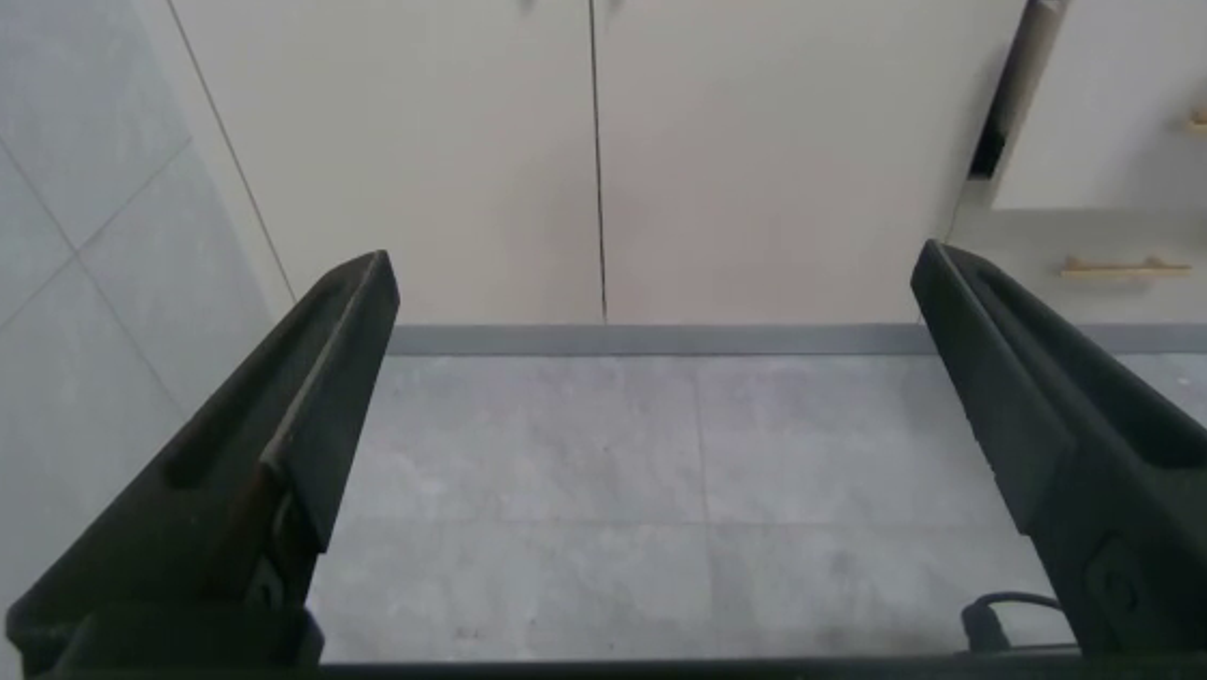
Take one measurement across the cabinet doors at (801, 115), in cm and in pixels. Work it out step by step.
Real span: about 41.7 cm
Endpoints: (599, 115), (984, 115)
Span in pixels = 984 - 599 = 385 px
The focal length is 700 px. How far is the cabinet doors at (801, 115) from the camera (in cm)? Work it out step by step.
Distance = focal length * real span / span in pixels = 700 * 41.7 / 385 = 75.8 cm
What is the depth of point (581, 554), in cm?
82.5
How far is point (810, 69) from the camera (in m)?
0.718
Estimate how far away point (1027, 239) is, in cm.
87.2
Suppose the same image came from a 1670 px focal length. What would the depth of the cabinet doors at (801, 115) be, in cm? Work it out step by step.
Distance = focal length * real span / span in pixels = 1670 * 41.7 / 385 = 180.9 cm
